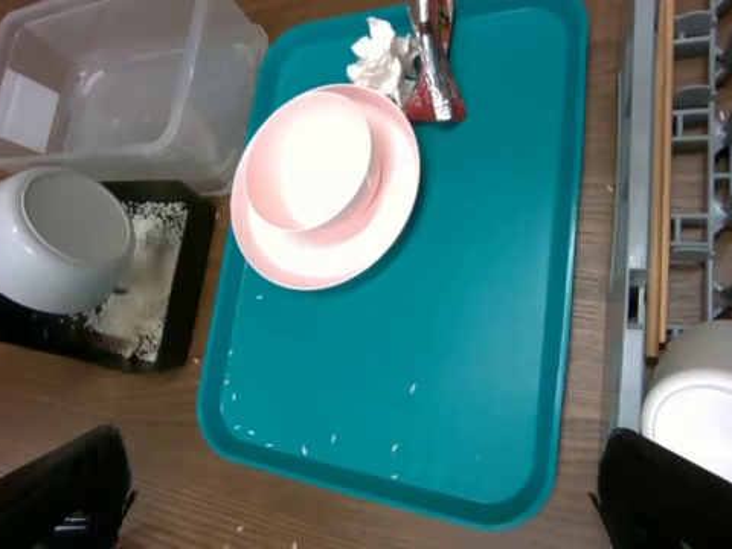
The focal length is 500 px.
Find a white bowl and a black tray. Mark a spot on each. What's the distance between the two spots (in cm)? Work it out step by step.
White bowl: pixel (55, 220), depth ≈ 35.5 cm
Black tray: pixel (55, 334), depth ≈ 56.4 cm
Gap across the image ≈ 17.0 cm
Depth gap = 56.4 - 35.5 = 20.9 cm
Straight-line distance = sqrt(gap across the image^2 + depth gap^2) = sqrt(17.0^2 + 20.9^2) = 26.9 cm
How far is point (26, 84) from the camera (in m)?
0.580
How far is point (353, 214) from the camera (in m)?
0.390
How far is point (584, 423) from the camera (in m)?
0.324
